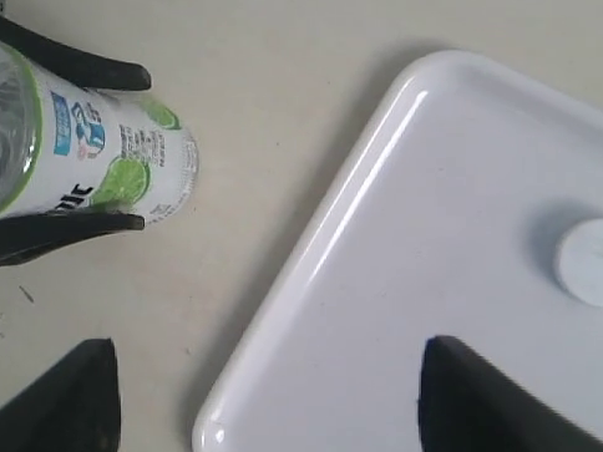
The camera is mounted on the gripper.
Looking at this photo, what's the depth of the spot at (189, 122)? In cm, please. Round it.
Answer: 35
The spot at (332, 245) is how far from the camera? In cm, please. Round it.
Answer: 33
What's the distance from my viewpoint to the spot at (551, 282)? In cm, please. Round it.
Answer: 30
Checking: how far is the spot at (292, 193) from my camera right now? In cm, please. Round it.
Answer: 34
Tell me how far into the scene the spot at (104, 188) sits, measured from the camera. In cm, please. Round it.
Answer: 27
